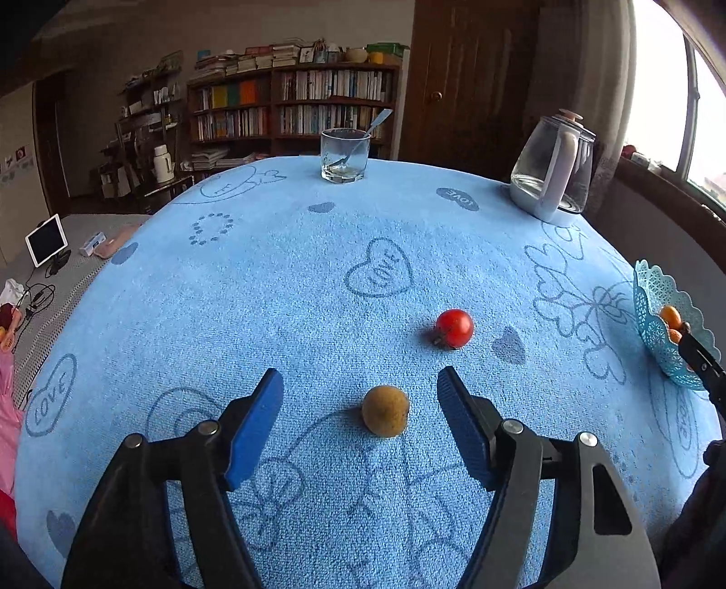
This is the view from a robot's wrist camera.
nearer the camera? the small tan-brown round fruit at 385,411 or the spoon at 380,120 The small tan-brown round fruit.
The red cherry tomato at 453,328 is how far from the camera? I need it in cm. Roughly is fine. Approx. 18 cm.
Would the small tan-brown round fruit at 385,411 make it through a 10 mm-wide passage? No.
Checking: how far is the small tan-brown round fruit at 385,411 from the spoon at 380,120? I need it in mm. Approx. 359 mm.
